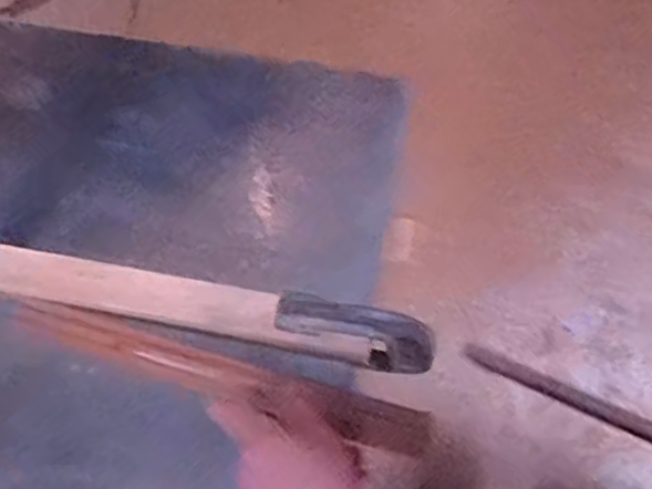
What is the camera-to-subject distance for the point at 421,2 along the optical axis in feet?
5.579

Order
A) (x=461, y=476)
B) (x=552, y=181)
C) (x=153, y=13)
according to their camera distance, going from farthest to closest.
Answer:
(x=153, y=13) > (x=552, y=181) > (x=461, y=476)

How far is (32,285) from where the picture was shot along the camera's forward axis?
53.8 centimetres

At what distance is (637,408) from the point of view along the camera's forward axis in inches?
49.81

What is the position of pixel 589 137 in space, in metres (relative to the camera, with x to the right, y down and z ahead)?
(0.538, -0.218, 1.418)

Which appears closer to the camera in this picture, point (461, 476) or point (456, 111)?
point (461, 476)

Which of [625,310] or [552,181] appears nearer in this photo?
[625,310]

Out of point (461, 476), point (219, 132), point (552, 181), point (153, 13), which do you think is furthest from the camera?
point (153, 13)

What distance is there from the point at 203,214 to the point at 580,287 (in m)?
0.943

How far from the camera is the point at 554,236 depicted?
53.56 inches

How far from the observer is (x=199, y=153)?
2.029ft

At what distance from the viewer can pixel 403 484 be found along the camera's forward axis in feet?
4.021

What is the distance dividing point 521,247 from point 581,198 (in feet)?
0.514

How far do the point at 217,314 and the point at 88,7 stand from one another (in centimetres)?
147.5

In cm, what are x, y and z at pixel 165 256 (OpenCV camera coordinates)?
(-13.1, 1.0, 58.4)

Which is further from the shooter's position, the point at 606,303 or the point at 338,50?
the point at 338,50

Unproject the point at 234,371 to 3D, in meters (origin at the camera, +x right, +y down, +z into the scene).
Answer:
(-0.066, 0.091, 0.512)

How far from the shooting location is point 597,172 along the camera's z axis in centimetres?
138.5

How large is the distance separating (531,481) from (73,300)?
96.1cm

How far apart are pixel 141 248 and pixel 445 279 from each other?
33.56 inches

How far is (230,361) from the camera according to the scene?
1.689ft

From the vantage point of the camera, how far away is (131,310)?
0.525 meters

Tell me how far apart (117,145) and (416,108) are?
1028mm
